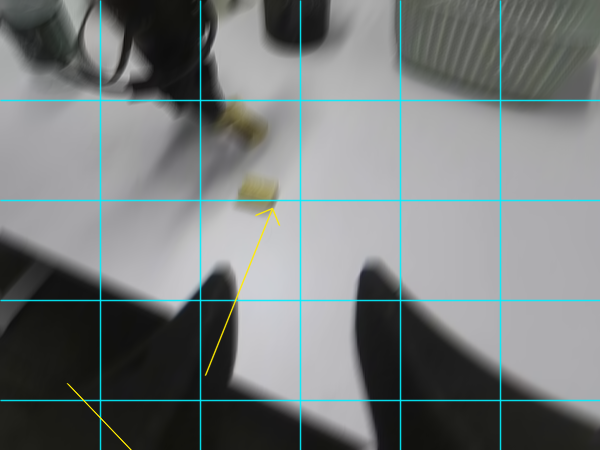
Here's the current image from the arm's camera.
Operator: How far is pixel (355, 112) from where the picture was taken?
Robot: 18.0 inches
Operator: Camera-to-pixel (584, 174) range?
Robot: 16.3 inches
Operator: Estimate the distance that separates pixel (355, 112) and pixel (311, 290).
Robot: 7.8 inches
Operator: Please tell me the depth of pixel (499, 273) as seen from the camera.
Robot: 14.0 inches
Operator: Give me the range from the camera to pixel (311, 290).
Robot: 13.6 inches
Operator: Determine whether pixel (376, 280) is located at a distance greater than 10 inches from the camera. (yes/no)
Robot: no
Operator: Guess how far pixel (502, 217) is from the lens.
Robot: 15.2 inches
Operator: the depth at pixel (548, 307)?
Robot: 13.4 inches
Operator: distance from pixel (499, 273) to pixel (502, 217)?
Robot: 2.2 inches
